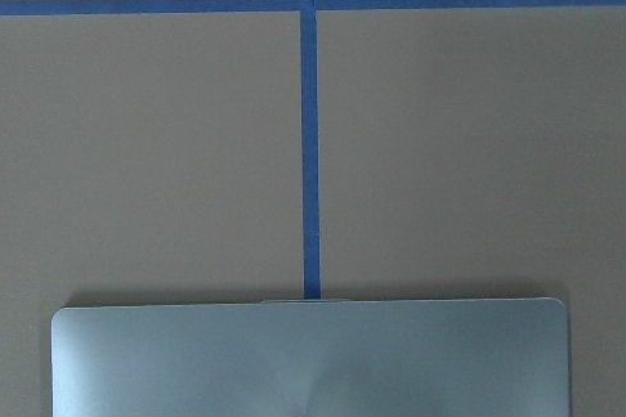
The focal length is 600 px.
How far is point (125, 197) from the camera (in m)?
0.369
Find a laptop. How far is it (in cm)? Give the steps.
Location: (309, 364)
Opposite edges: (50, 366), (568, 366)
Span in the image = 568 - 50 = 518 px
Physical span: about 30.6 cm
Distance from the camera = focal length * physical span / span in the image = 600 * 30.6 / 518 = 35.4 cm
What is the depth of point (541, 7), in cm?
36.4
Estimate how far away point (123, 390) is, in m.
0.354
